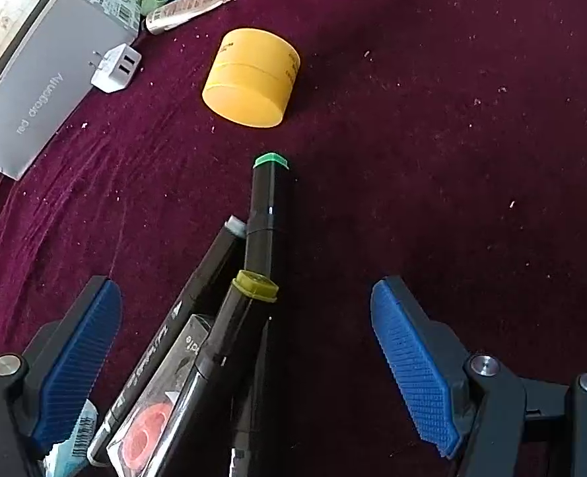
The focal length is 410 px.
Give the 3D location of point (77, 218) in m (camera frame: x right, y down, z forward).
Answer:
(-0.170, -0.012, 0.290)

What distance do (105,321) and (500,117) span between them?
135 mm

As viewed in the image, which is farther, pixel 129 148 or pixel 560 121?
pixel 129 148

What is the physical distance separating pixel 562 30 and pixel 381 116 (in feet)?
0.265

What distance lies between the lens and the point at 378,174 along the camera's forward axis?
0.473ft

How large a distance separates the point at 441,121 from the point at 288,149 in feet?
0.228

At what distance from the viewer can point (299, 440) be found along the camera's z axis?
4.94 inches

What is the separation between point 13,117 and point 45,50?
10.4cm

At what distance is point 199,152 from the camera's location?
0.217 m

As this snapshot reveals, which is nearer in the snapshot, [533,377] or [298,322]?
[533,377]

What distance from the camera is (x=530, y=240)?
10.4cm

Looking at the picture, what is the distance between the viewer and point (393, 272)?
128mm

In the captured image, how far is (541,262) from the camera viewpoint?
0.328 feet

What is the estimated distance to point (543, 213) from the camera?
10.3 centimetres

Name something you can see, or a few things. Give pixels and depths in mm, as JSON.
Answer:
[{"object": "markers", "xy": [251, 335], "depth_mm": 126}]

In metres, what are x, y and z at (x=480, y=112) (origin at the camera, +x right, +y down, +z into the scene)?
(0.066, -0.041, 0.125)

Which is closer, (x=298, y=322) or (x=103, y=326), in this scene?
(x=103, y=326)

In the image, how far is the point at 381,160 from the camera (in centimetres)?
14.5
